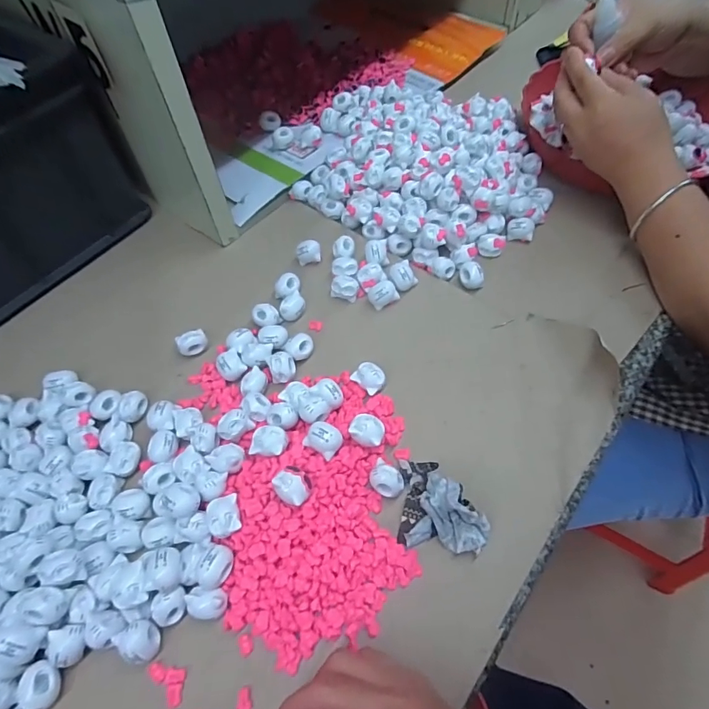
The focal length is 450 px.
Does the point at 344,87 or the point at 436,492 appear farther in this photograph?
the point at 344,87

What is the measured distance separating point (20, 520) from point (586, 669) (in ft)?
3.199

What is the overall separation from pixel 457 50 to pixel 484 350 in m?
0.495

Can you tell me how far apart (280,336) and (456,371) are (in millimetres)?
156

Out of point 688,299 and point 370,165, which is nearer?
point 688,299

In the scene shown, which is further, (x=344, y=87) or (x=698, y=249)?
(x=344, y=87)

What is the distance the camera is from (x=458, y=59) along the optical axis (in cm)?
62.9

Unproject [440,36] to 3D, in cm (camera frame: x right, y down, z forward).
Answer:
(12.6, -46.7, 66.2)

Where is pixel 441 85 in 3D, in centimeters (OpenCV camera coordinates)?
(11.6, -36.0, 60.2)

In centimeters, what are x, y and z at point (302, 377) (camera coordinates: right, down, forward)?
(-4.5, 2.0, 38.7)

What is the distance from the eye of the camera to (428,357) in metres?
0.396

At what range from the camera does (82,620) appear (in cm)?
28.3

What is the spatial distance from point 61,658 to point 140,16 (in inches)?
16.27

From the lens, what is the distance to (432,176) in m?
0.433

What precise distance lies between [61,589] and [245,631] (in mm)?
118

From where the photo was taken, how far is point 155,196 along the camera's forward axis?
1.647 ft

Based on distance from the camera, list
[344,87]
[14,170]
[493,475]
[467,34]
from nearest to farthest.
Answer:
[493,475] < [14,170] < [344,87] < [467,34]

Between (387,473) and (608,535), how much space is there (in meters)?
0.775

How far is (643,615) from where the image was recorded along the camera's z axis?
2.764ft

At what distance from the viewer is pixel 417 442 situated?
354 millimetres

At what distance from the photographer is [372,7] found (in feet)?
2.489

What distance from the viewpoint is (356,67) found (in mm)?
612

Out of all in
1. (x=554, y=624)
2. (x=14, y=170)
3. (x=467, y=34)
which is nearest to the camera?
(x=14, y=170)
